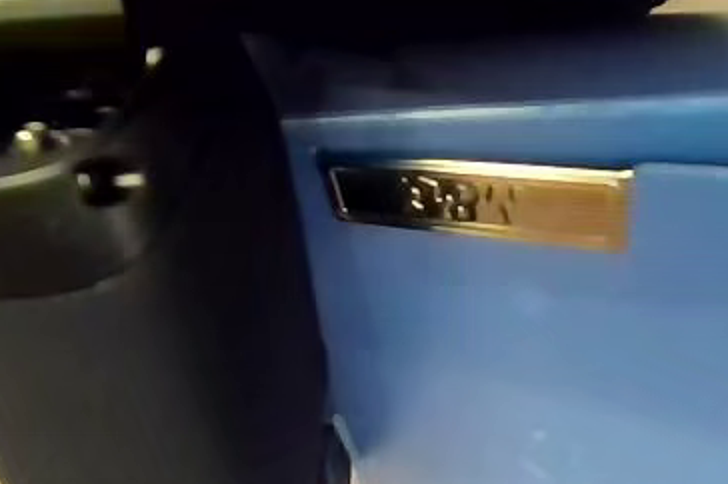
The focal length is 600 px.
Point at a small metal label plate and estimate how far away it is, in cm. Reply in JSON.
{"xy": [481, 205], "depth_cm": 6.3}
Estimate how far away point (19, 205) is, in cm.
4.8
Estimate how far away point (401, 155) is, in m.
0.07
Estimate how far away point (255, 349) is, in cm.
6.2
